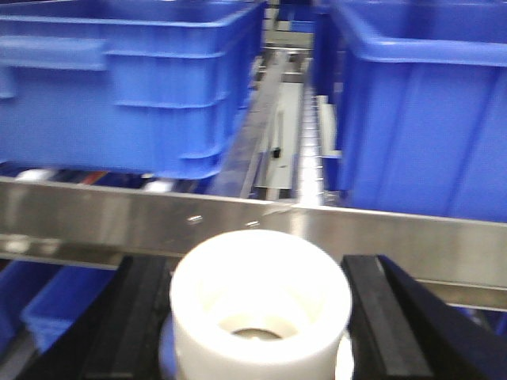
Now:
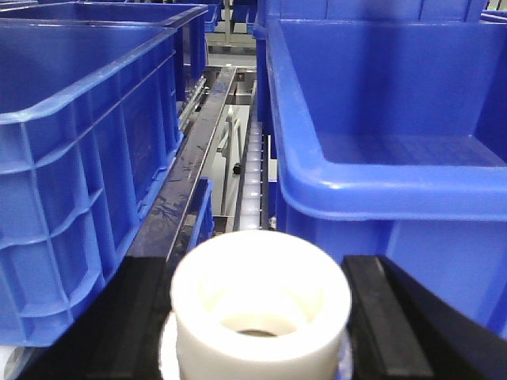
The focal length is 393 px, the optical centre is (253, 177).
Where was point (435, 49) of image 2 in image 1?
[465, 24]
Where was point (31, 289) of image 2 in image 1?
[191, 144]
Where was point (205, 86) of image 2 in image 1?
[262, 65]
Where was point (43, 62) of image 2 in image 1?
hidden
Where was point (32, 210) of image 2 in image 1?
[203, 88]
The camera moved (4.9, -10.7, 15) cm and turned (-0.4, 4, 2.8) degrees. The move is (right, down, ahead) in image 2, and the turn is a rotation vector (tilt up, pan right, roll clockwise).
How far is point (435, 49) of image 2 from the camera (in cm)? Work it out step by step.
In image 1: (465, 24)
Lens distortion: small
With the camera's turn undone = (465, 24) rotated by (0.4, -4, -2.8) degrees = (424, 17)
Parallax in y = 17 − 49 = -32 px
Pixels from centre = 17 − 177 = -160 px
Depth = (focal length × move down − pixels from centre × move ahead) ÷ parallax = (393 × (-10.7) − (-160) × 15) ÷ (-32) = (-4205.1 − (-2400)) ÷ (-32) = -1805.1 ÷ (-32) = 56.4 cm
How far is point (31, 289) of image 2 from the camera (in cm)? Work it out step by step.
In image 1: (191, 144)
Lens distortion: small
With the camera's turn undone = (191, 144) rotated by (0.4, -4, -2.8) degrees = (161, 145)
Parallax in y = 145 − 289 = -144 px
Pixels from centre = 145 − 177 = -32 px
Depth = (focal length × move down − pixels from centre × move ahead) ÷ parallax = (393 × (-10.7) − (-32) × 15) ÷ (-144) = (-4205.1 − (-480)) ÷ (-144) = -3725.1 ÷ (-144) = 25.9 cm
